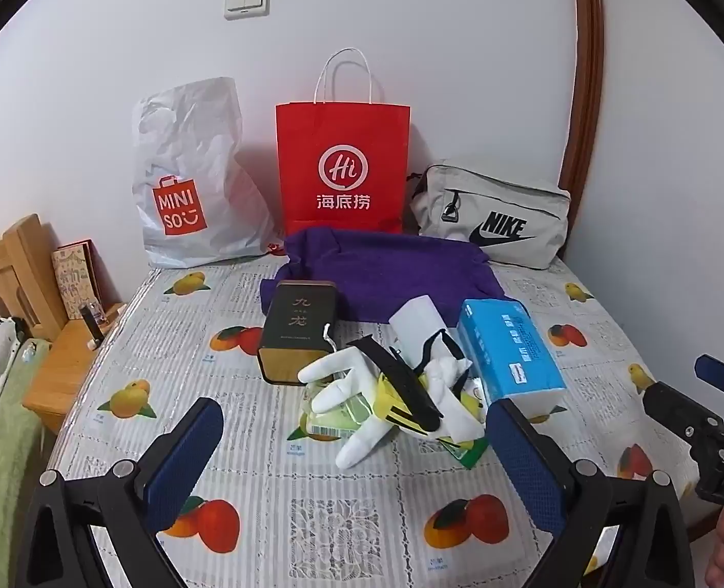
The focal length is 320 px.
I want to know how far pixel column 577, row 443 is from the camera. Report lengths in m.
Roughly 0.276 m

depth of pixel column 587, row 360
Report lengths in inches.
Roughly 15.2 in

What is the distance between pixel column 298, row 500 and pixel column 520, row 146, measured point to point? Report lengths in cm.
Roughly 82.6 cm

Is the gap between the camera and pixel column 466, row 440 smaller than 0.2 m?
No

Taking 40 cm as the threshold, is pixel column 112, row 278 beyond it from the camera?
Yes

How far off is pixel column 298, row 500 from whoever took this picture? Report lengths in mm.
Roughly 232 mm

